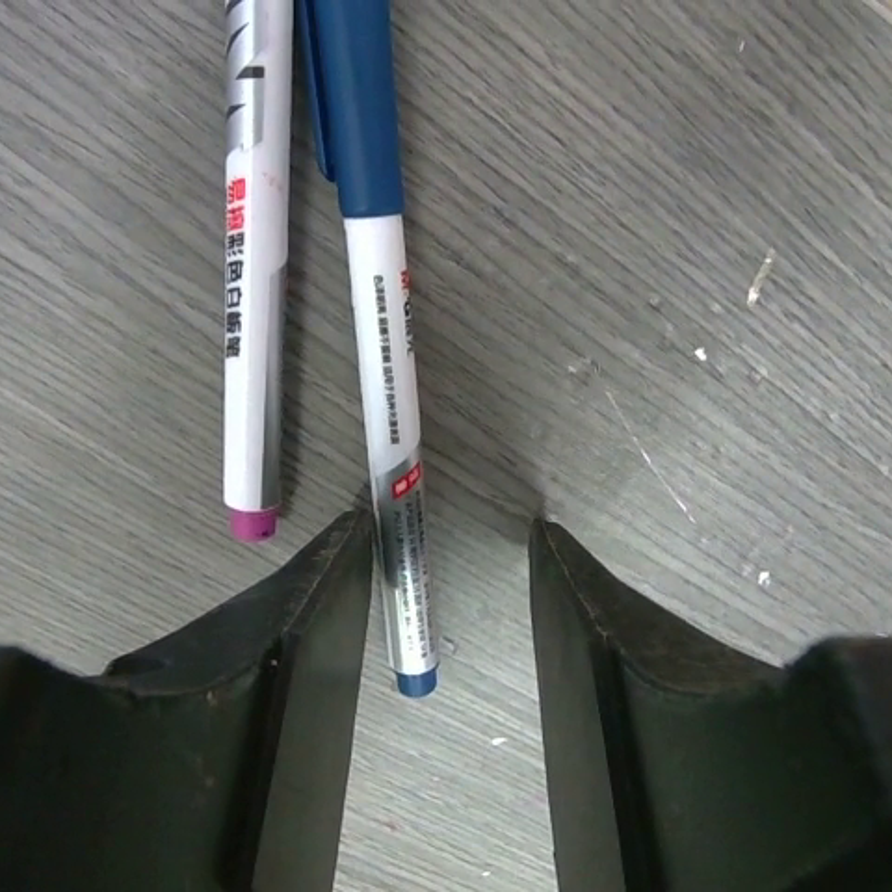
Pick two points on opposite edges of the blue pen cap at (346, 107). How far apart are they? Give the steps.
True size ≈ 1.3 cm
Endpoints: (313, 110), (394, 104)
Apparent size = sqrt((394 - 313)^2 + (110 - 104)^2) = 81 px
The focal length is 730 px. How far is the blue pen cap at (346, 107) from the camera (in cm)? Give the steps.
Distance from the camera = focal length * true size / apparent size = 730 * 1.3 / 81 = 11.7 cm
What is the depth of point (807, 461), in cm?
15.3
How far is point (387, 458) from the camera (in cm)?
13.4
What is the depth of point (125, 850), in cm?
4.6
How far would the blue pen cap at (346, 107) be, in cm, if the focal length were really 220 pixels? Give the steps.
Distance from the camera = focal length * true size / apparent size = 220 * 1.3 / 81 = 3.5 cm
